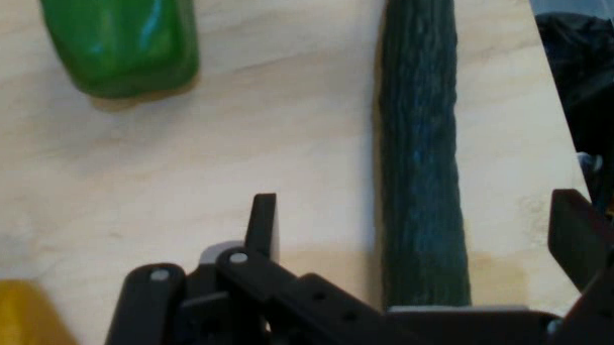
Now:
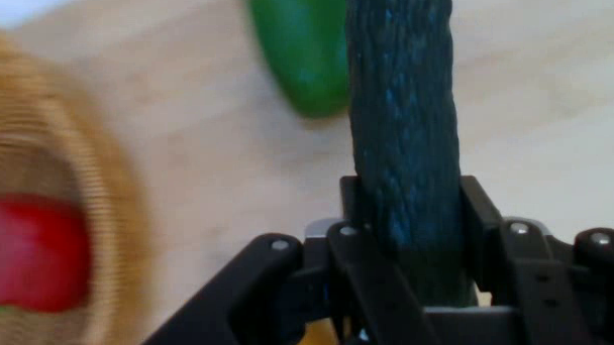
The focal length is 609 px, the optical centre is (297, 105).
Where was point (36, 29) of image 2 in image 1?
out of view
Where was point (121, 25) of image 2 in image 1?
out of view
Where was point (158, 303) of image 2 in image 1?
out of view
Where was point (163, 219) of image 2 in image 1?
out of view
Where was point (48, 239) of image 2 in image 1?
out of view
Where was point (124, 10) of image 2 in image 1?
out of view
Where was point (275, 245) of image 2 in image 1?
on the gripper
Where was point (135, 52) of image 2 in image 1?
out of view
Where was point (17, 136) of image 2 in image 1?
out of view
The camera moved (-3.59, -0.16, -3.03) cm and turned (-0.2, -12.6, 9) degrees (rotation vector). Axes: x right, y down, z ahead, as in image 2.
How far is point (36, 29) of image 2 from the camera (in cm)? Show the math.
Match in image 1: out of view, so can't triangulate
Depth ~ 45.5 cm
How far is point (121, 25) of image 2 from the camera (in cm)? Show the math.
Match in image 1: out of view, so can't triangulate
Depth ~ 43.4 cm
